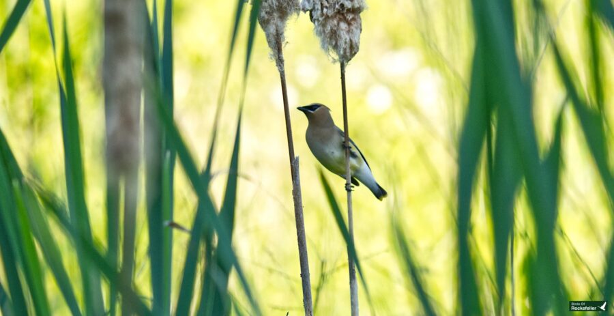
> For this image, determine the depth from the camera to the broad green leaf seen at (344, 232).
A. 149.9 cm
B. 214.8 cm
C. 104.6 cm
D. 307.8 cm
A
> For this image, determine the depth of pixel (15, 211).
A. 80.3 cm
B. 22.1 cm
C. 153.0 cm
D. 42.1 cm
C
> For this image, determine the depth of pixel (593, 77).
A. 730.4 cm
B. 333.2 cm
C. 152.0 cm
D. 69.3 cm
C
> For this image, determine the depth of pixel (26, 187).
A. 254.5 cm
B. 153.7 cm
B
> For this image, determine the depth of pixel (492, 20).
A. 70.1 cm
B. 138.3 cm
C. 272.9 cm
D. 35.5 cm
B
